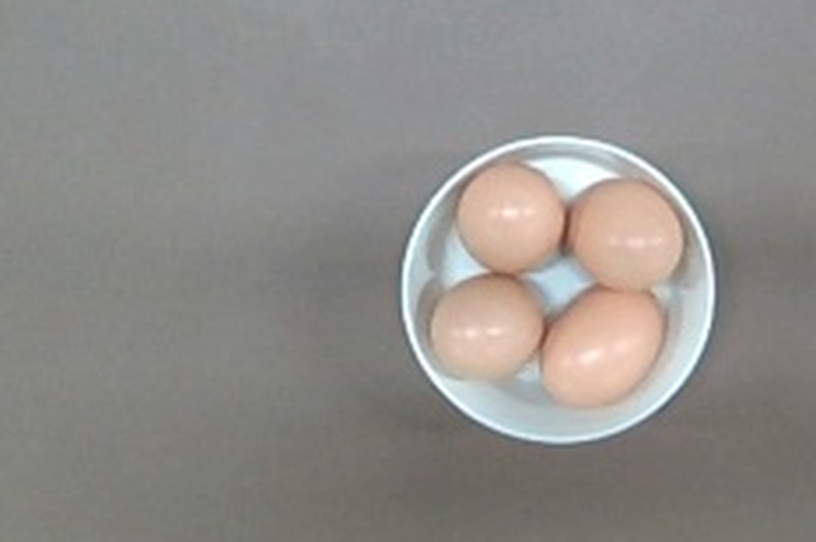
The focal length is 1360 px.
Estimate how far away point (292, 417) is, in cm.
57.5
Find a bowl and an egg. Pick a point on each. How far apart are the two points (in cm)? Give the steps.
Bowl: at (516, 407), depth ~ 53.2 cm
Egg: at (600, 347), depth ~ 51.7 cm
Difference in the image plane ~ 4.1 cm
Depth difference = 53.2 - 51.7 = 1.5 cm
Straight-line distance = sqrt(difference in the image plane**2 + depth difference**2) = sqrt(4.1**2 + 1.5**2) = 4.4 cm
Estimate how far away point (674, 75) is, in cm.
55.8
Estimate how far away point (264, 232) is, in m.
0.565
